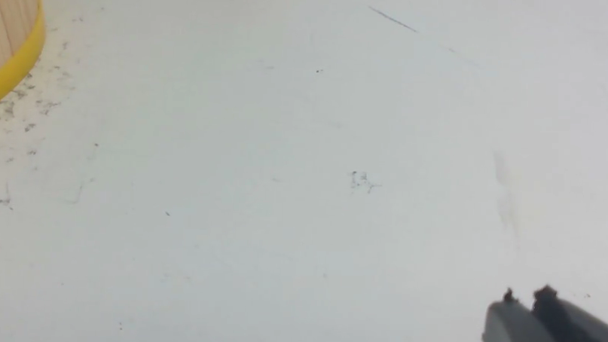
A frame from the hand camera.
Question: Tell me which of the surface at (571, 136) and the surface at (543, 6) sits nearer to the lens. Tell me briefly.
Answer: That would be the surface at (571, 136).

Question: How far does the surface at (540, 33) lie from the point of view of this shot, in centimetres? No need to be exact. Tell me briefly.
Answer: 43 centimetres, roughly.

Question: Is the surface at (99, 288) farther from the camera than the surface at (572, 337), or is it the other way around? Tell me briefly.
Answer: My answer is the surface at (99, 288).

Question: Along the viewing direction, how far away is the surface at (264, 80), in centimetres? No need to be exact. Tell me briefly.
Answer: Its depth is about 38 centimetres.

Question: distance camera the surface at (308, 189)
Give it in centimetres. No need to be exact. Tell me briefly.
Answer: I'd say 32 centimetres.

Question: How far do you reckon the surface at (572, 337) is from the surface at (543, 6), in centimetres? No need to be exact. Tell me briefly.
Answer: Best guess: 40 centimetres.

